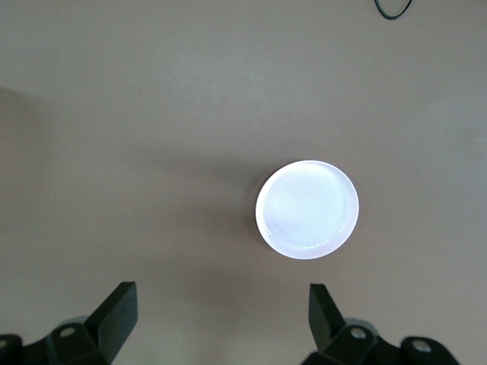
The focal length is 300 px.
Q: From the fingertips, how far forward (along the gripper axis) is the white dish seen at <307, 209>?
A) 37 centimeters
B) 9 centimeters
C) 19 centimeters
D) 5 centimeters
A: A) 37 centimeters
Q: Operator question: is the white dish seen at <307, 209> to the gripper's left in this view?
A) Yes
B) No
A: B) No
